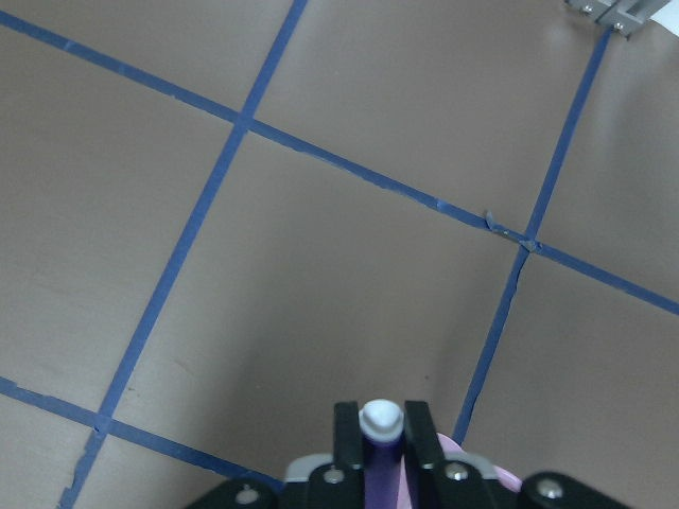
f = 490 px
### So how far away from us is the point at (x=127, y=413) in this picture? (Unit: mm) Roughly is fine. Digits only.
343

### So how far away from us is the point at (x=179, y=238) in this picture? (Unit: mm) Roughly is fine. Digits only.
361

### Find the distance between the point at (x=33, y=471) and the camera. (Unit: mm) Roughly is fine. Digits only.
330

